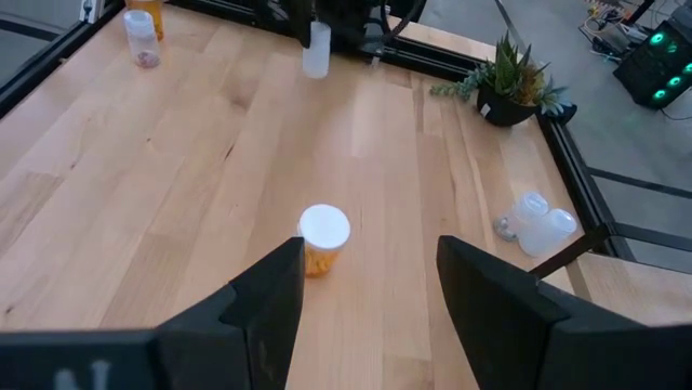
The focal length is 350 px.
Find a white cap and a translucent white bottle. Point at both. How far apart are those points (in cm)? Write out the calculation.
White cap: pixel (322, 225), depth ≈ 30.4 cm
Translucent white bottle: pixel (530, 209), depth ≈ 39.6 cm
Gap across the image ≈ 23.1 cm
Depth gap = 39.6 - 30.4 = 9.2 cm
Total distance = sqrt(gap across the image^2 + depth gap^2) = sqrt(23.1^2 + 9.2^2) = 24.9 cm
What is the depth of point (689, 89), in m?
2.953
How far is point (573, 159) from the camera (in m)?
0.546
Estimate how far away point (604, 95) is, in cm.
284.1
